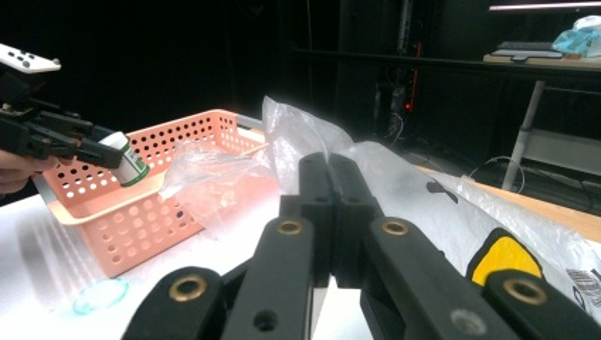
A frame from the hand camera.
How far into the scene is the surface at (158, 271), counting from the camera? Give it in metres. Estimated at 0.329 m.
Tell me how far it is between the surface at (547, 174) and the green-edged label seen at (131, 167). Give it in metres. Somewhere around 2.021 m.
